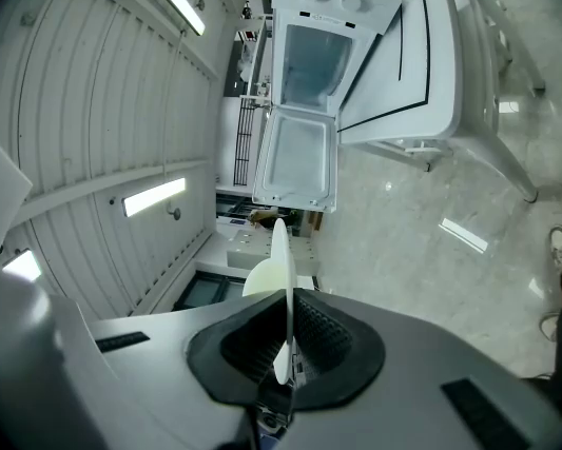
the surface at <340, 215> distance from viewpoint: 233 cm
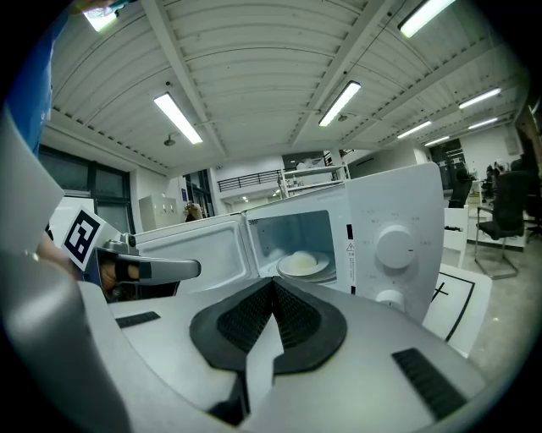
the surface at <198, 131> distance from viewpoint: 212 cm
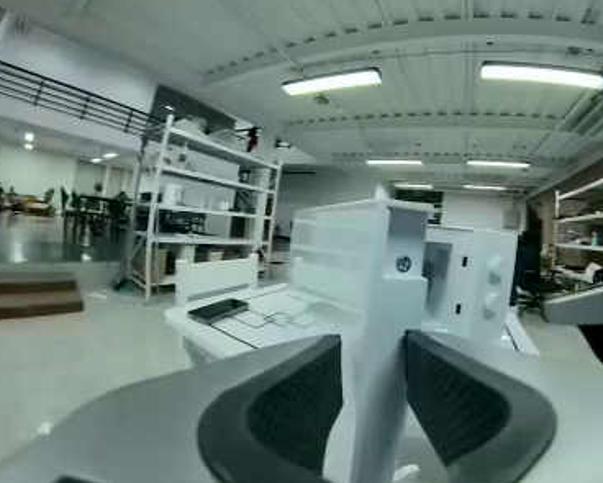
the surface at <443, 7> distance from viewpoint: 128 cm
